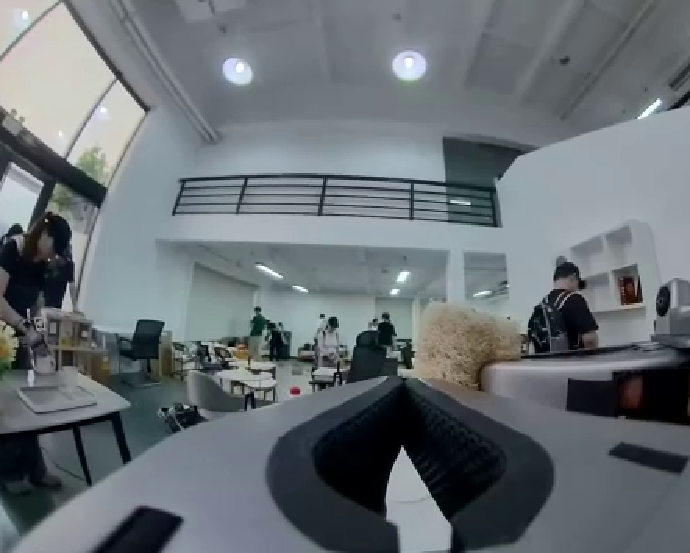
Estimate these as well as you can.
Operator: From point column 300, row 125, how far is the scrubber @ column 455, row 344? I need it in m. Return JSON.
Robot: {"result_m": 5.29}
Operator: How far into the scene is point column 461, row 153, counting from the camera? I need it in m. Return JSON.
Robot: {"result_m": 4.04}
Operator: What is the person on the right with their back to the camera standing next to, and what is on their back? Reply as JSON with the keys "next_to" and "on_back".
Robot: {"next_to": "white wall shelf", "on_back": "backpack"}
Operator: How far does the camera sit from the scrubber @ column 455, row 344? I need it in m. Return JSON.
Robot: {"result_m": 0.13}
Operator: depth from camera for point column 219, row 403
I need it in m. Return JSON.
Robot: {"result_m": 1.50}
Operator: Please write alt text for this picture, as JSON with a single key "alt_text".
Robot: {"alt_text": "Wide-angle view over a grey and black gripper into a bright, high-ceilinged room with a balcony, where several people stand among tables and chairs."}
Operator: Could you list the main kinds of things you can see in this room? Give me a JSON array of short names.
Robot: ["people", "tables", "chairs", "balcony railing", "ceiling lights", "windows", "wall shelf", "backpack", "tan fibrous block", "gripper"]
